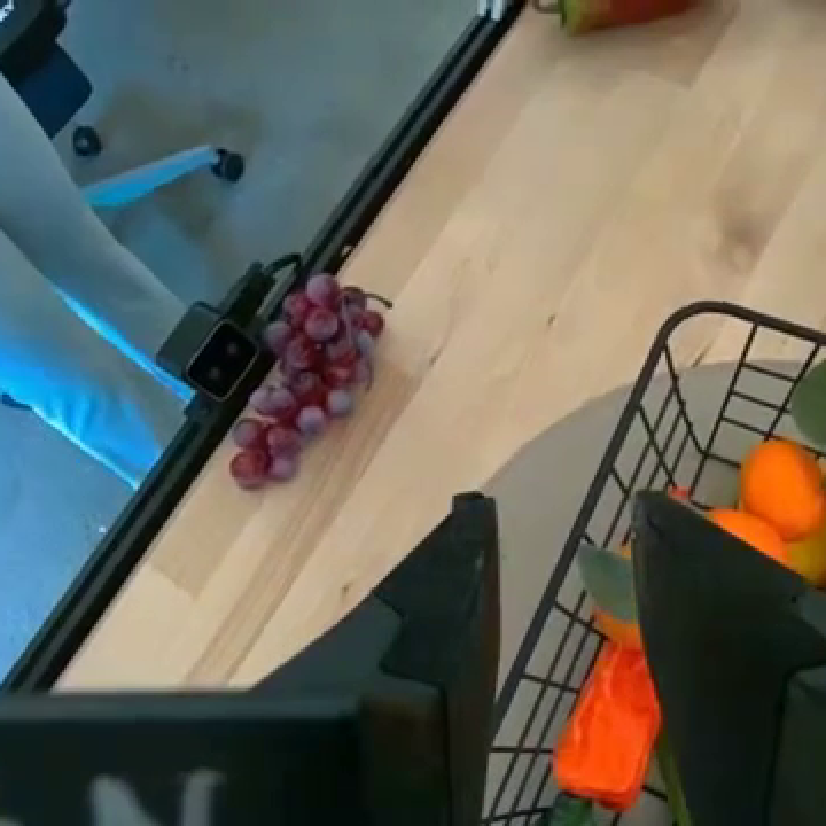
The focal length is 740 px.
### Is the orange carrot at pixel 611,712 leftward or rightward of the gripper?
right

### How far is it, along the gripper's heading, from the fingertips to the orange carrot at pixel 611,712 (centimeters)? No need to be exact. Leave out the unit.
15

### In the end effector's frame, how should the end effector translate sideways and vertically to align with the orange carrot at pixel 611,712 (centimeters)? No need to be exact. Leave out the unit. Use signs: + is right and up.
4, -17

